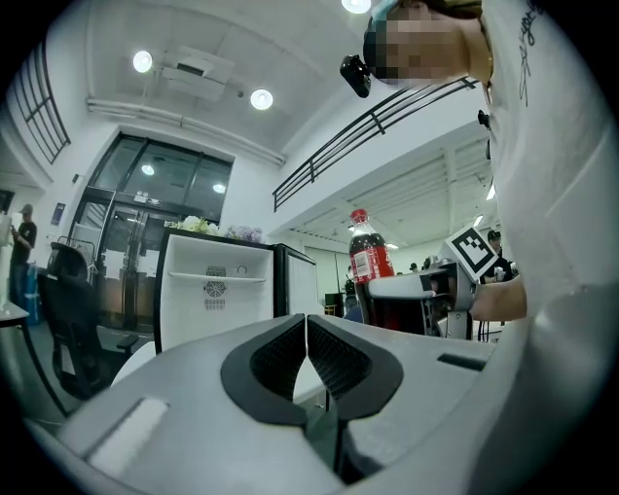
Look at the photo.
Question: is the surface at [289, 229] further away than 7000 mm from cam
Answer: No.

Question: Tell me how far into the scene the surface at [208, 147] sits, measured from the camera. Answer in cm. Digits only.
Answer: 289.0

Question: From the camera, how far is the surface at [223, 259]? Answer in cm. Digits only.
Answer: 62.1

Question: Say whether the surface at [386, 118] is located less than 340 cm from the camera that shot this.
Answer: Yes.

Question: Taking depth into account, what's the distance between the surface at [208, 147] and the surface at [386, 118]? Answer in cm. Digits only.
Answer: 404.3

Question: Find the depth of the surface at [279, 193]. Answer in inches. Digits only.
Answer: 147.5

